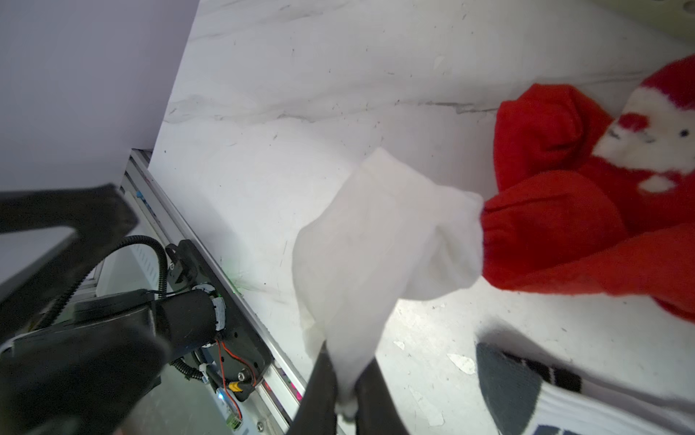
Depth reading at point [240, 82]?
About 28.5 cm.
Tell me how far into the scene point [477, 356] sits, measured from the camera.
About 16.6 cm.
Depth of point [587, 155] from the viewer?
About 13.4 cm.
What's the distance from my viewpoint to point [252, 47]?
About 27.6 cm.
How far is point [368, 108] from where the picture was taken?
About 21.1 cm.
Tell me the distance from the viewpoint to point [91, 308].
About 19.6 cm.
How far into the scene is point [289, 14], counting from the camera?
About 25.0 cm.
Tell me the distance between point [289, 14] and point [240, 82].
About 8.9 cm.
